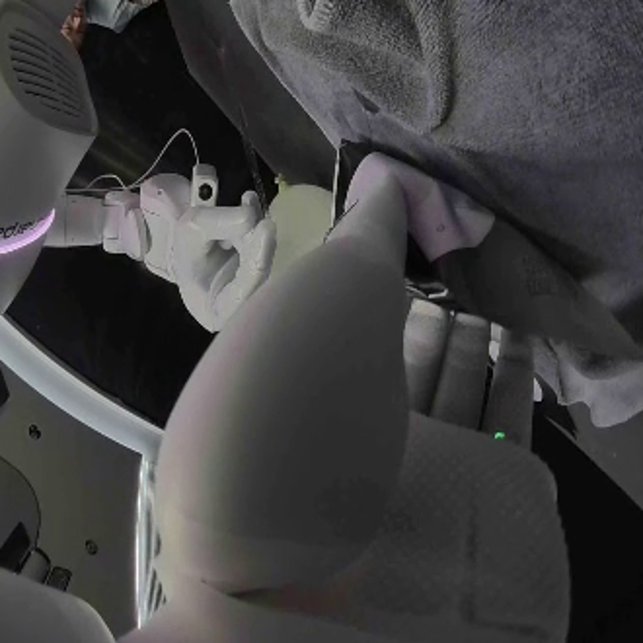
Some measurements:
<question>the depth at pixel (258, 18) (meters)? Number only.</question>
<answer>0.117</answer>
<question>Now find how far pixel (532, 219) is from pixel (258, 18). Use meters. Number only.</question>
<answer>0.179</answer>
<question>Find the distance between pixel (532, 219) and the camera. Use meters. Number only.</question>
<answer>0.084</answer>
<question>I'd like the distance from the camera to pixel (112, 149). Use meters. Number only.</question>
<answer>1.034</answer>
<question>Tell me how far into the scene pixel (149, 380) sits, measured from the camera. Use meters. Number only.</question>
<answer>1.554</answer>
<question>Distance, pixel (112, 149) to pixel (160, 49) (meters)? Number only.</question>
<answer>0.505</answer>
